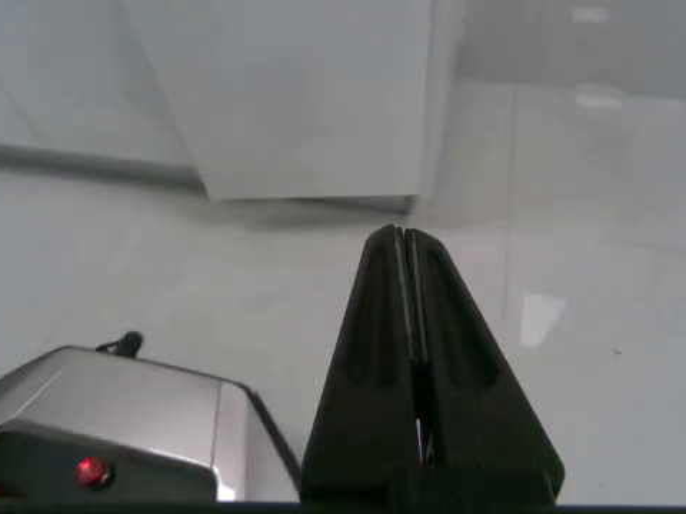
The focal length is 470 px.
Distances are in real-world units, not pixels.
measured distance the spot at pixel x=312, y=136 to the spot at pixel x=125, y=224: 47.2 cm
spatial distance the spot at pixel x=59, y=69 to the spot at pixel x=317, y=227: 51.3 cm
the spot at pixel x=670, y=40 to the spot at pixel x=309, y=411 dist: 109.6 cm
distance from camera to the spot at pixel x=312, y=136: 77.6 cm
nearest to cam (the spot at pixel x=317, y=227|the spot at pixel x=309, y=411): the spot at pixel x=309, y=411
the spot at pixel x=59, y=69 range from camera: 79.0 cm
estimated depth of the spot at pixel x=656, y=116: 99.3 cm
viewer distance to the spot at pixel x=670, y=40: 97.4 cm
